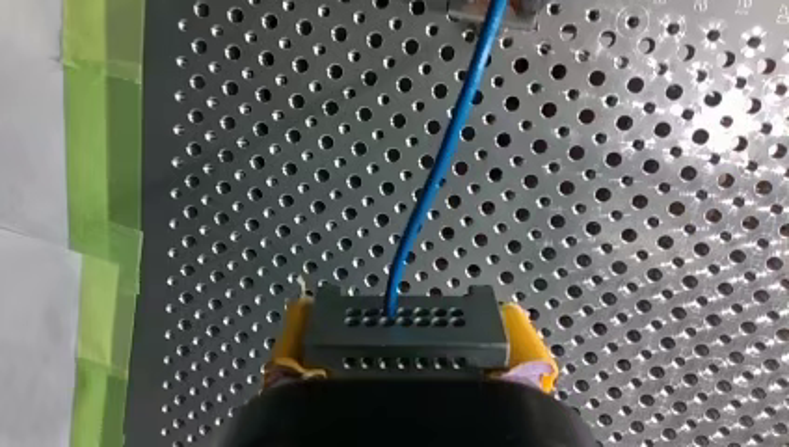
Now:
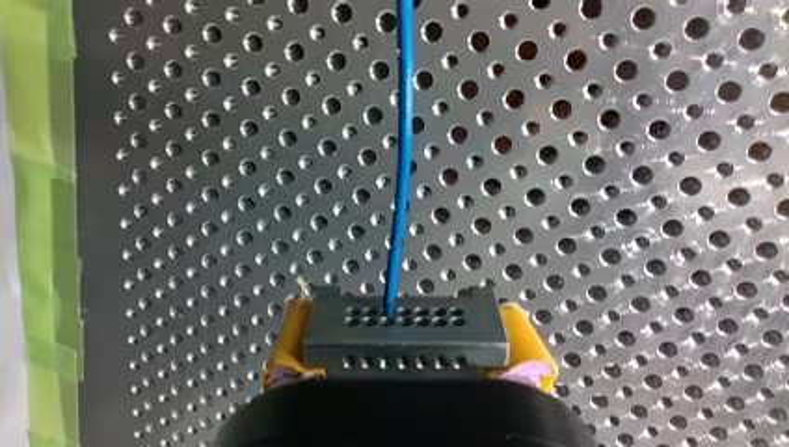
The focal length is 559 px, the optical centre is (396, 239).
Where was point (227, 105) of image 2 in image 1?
[255, 327]
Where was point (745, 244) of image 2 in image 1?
[622, 423]
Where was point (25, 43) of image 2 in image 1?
[98, 282]
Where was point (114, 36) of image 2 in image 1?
[171, 281]
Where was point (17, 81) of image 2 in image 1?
[88, 307]
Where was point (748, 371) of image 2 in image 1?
out of view
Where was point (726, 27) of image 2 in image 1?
[592, 291]
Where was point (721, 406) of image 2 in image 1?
out of view
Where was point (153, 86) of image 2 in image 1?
[198, 313]
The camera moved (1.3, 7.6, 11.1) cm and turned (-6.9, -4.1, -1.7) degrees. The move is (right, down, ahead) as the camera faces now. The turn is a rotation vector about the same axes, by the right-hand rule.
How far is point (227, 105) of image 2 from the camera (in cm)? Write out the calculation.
In image 1: (255, 327)
Lens distortion: small
With the camera's turn undone = (255, 327) rotated by (6.9, 4.1, 1.7) degrees = (297, 255)
Shift in y = 255 − 105 = 150 px
Pixels from centre = 255 − 239 = 16 px
Depth = (focal length × move down − pixels from centre × move ahead) ÷ shift = (559 × 7.6 − 16 × 11.1) ÷ 150 = (4248.4 − 177.6) ÷ 150 = 4070.8 ÷ 150 = 27.1 cm
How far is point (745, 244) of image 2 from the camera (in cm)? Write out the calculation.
In image 1: (622, 423)
Lens distortion: small
With the camera's turn undone = (622, 423) rotated by (6.9, 4.1, 1.7) degrees = (657, 363)
Shift in y = 363 − 244 = 119 px
Pixels from centre = 363 − 239 = 124 px
Depth = (focal length × move down − pixels from centre × move ahead) ÷ shift = (559 × 7.6 − 124 × 11.1) ÷ 119 = (4248.4 − 1376.4) ÷ 119 = 2872 ÷ 119 = 24.1 cm
